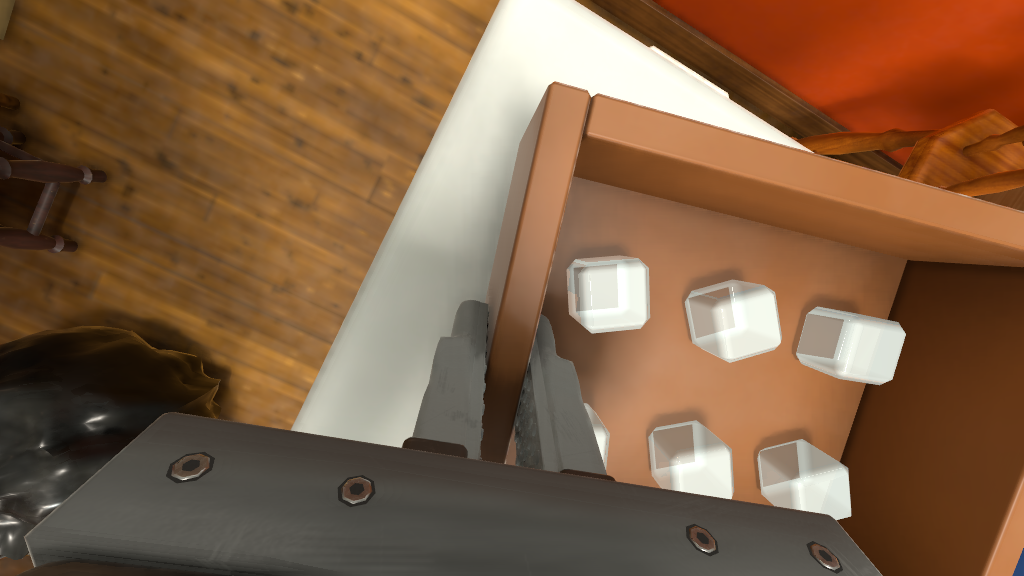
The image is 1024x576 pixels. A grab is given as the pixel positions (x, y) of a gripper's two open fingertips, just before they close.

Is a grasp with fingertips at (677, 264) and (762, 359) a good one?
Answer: Yes

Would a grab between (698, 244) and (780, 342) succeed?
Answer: No

